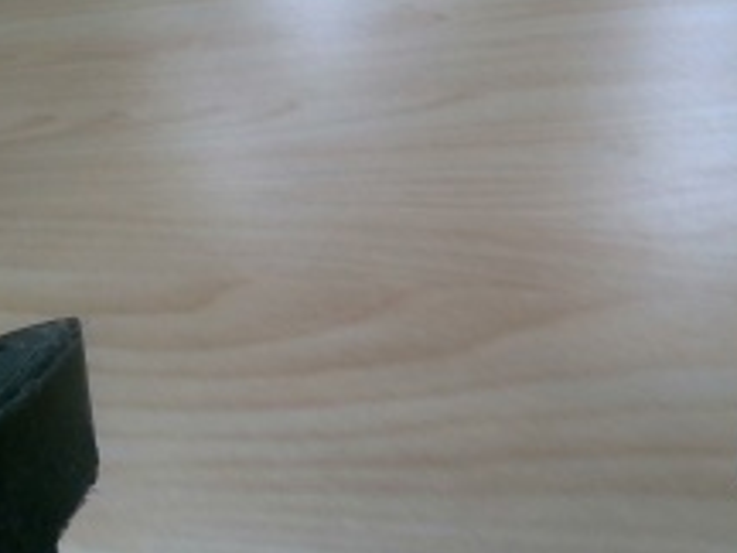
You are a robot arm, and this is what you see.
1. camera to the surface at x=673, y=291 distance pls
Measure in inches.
Around 7.1 in.
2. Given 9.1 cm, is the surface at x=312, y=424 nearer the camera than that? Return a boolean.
false
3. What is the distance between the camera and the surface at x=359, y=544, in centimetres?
Maybe 14.9 cm.
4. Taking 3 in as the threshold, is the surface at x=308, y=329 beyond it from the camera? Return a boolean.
true
